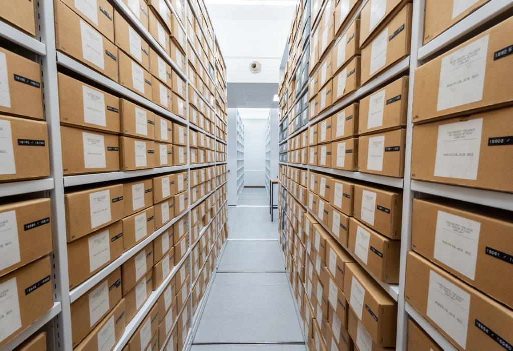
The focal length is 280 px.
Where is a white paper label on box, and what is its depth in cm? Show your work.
Pixel: (448, 307)
Edges: (432, 270), (465, 348)
Apparent size = sqrt((465 - 432)^2 + (348 - 270)^2) = 85 px
Physical size: about 16.5 cm
Distance = focal length * physical size / apparent size = 280 * 16.5 / 85 = 54.4 cm
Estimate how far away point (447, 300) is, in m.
0.542
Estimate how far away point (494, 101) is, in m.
0.458
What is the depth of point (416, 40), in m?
0.627
